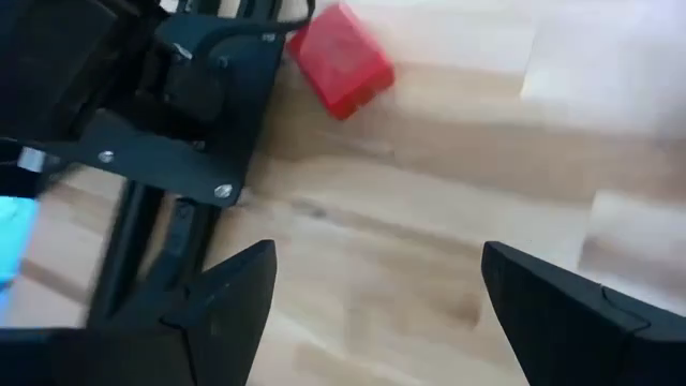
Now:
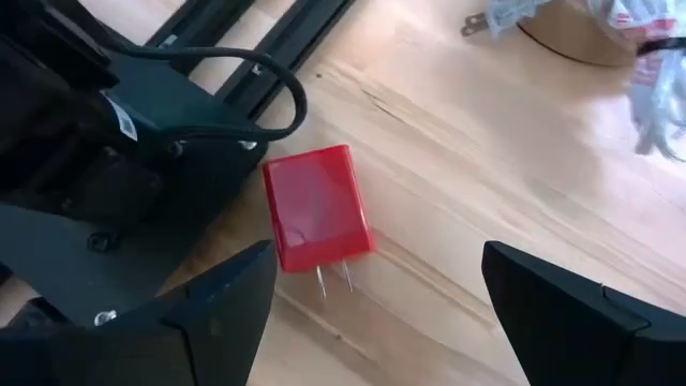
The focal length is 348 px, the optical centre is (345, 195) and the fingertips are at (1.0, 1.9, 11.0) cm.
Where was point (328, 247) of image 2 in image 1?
[359, 91]
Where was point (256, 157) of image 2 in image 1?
[279, 48]
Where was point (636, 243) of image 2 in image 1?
out of view
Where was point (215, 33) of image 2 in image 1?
out of view
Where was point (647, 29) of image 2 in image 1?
out of view
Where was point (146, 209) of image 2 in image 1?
[219, 112]
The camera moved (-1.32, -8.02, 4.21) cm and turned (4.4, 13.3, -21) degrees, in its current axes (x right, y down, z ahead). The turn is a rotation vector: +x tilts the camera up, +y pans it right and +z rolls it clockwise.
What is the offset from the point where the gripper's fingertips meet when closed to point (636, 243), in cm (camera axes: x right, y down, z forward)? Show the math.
Match in image 1: out of view, so can't triangulate
Depth ≈ 18.6 cm
Right of the camera ≈ 15.8 cm
Down from the camera ≈ 2.6 cm
Offset = (right, down, depth) - fingertips = (15.8, 2.6, 18.6) - (1.0, 1.9, 11.0) = (14.8, 0.7, 7.6) cm
If I closed now, would that point be between the fingertips? no
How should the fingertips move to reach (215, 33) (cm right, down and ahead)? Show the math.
Match in image 1: out of view, so can't triangulate
Depth ≈ 20.8 cm
Right of the camera = (x - centre x) × depth / focal length = (215 - 345) × 20.8 / 348 = -7.8 cm
Down from the camera = (y - centre y) × depth / focal length = (33 - 195) × 20.8 / 348 = -9.7 cm
Offset = (right, down, depth) - fingertips = (-7.8, -9.7, 20.8) - (1.0, 1.9, 11.0) = (-8.8, -11.6, 9.8) cm
If I closed now, would that point be between the fingertips? no
